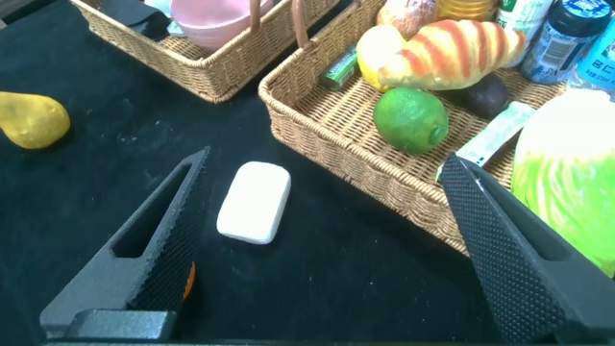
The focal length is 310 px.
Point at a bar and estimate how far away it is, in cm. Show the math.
Position in the image: (256, 201)
Edge pixels: (241, 239), (267, 163)
Span in the image = √((267 - 241)² + (239 - 163)²) = 80 px
True span ≈ 8.7 cm
Depth = focal length · true span / span in the image = 310 · 8.7 / 80 = 33.7 cm
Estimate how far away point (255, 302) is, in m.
0.288
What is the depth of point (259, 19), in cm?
39.6
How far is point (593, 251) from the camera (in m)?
0.211
